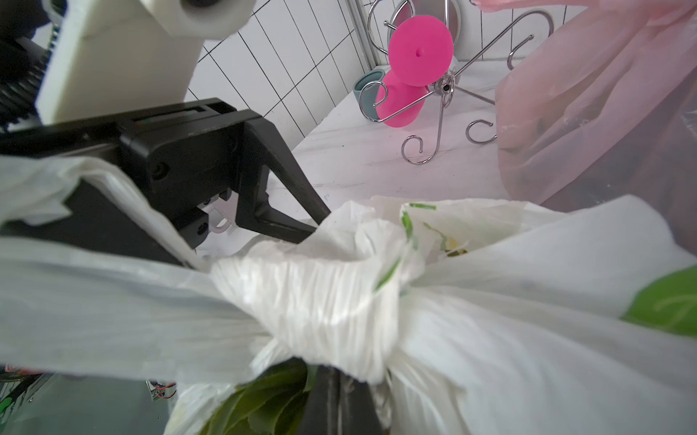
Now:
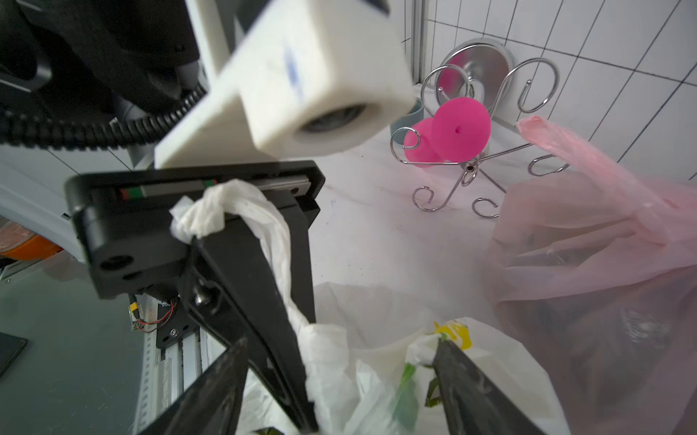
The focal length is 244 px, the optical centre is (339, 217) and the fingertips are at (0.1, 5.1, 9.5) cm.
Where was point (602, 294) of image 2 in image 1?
[651, 117]
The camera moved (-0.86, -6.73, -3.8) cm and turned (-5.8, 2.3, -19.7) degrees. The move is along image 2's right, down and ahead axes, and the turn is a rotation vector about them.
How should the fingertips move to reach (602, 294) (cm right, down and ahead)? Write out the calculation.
Match in image 1: (651, 117)
Lens distortion: small, but non-square pixels can throw off triangulation
Estimated depth ≈ 20.9 cm
Right of the camera ≈ 22.6 cm
Down from the camera ≈ 6.2 cm
From the fingertips = (right, down, depth) − fingertips = (22.6, 6.2, 20.9) − (0.1, 5.1, 9.5) = (22.5, 1.1, 11.4) cm
If I closed now, would that point be between the fingertips? no
